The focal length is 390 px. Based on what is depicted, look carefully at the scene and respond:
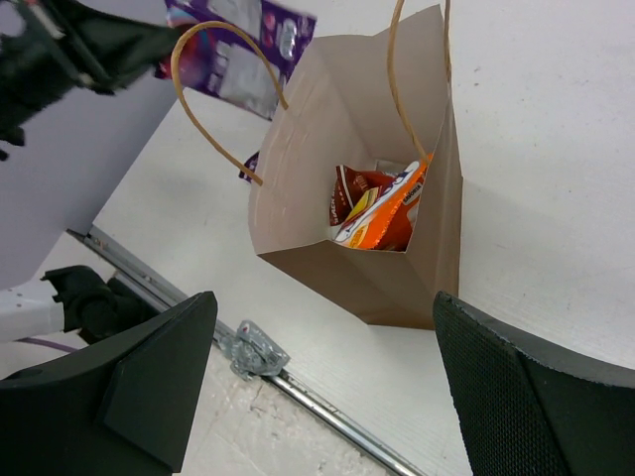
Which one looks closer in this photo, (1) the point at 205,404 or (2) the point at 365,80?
(2) the point at 365,80

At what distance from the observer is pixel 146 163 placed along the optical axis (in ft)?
2.563

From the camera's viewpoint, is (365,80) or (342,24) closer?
(365,80)

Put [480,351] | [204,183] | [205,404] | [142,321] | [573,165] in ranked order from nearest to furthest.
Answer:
[480,351]
[573,165]
[205,404]
[142,321]
[204,183]

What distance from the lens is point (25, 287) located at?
0.496m

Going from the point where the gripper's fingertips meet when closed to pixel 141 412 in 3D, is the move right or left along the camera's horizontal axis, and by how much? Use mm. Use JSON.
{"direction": "left", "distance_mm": 41}

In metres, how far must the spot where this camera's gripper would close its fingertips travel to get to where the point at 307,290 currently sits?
0.406

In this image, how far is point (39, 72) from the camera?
34.6 centimetres

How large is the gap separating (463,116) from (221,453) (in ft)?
1.873

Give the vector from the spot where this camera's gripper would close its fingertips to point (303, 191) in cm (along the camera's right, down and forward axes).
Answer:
(-2.0, -6.7, 21.8)

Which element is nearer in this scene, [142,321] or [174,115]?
[142,321]

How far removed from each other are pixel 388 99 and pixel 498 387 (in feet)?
1.093

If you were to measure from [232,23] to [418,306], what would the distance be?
0.316 meters

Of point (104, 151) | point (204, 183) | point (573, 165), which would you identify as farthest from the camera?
point (104, 151)

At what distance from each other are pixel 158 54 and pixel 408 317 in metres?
0.357

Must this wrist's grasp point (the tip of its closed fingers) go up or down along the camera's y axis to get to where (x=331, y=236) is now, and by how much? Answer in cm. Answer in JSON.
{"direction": "up", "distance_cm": 2.5}

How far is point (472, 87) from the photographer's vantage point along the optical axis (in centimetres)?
56.9

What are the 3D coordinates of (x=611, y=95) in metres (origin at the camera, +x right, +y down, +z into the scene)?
(0.367, -0.191, 0.494)

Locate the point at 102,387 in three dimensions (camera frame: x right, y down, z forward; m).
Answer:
(-0.043, 0.028, 0.075)

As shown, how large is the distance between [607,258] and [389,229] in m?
0.308

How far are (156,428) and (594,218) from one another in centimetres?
50.9

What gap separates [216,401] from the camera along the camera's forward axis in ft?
1.757

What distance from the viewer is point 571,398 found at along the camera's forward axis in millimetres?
65

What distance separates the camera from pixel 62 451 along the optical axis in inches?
2.54

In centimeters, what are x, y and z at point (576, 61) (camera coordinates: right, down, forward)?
(34.3, -24.9, 52.6)

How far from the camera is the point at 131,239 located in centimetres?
71.9

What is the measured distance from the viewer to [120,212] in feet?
2.485
